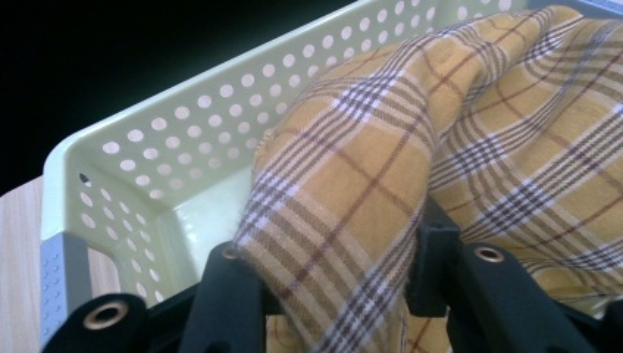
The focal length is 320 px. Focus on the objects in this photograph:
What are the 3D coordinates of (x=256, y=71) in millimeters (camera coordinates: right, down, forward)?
(-35, -68, 205)

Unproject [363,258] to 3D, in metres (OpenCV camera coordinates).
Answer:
(0.011, 0.017, 0.067)

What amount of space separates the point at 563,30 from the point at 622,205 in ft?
0.24

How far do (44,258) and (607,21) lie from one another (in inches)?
9.11

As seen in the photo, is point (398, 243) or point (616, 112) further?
point (616, 112)

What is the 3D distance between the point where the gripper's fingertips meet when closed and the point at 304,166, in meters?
0.05

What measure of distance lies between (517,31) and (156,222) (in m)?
0.23

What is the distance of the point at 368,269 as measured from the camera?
67mm

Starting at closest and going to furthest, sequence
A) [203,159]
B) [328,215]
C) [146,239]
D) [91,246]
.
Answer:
[328,215]
[91,246]
[146,239]
[203,159]

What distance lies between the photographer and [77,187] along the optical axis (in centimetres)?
16.3

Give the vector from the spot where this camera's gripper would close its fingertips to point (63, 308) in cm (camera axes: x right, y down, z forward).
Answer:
(-9.9, 4.2, 0.3)

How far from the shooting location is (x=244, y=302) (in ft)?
0.18

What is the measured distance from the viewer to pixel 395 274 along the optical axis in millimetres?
70

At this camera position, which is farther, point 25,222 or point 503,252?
point 25,222

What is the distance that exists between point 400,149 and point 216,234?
7.17 inches

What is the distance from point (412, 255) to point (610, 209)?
0.07 m

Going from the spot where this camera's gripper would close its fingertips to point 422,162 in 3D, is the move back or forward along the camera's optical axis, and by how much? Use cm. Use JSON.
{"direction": "back", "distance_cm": 4.3}

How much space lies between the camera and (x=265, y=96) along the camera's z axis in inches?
8.70

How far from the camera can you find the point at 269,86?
0.22 m

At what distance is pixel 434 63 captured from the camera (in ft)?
0.25

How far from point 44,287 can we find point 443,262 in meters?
0.14

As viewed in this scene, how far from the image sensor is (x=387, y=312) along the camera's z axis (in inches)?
2.73

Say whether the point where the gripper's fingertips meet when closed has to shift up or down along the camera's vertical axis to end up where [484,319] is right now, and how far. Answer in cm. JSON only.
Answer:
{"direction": "down", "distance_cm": 1.8}

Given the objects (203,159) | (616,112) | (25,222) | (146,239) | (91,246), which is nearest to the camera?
(616,112)

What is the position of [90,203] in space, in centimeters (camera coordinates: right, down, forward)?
(-11.6, 1.4, 16.7)

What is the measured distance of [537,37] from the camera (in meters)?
0.12

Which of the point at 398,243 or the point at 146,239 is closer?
the point at 398,243
